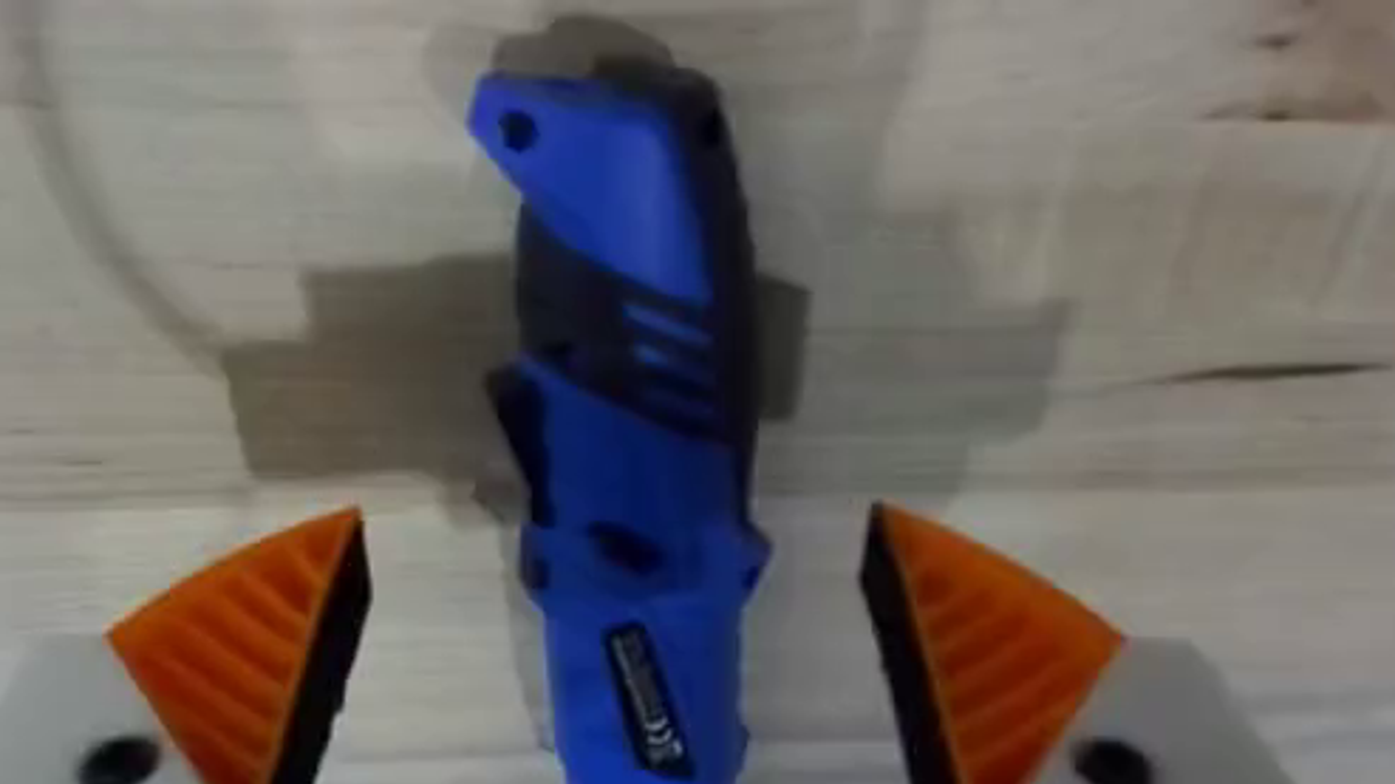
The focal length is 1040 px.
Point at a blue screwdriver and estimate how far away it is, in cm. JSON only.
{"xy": [623, 397], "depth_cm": 19.4}
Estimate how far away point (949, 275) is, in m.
0.23
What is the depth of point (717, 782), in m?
0.25
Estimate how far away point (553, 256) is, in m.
0.18
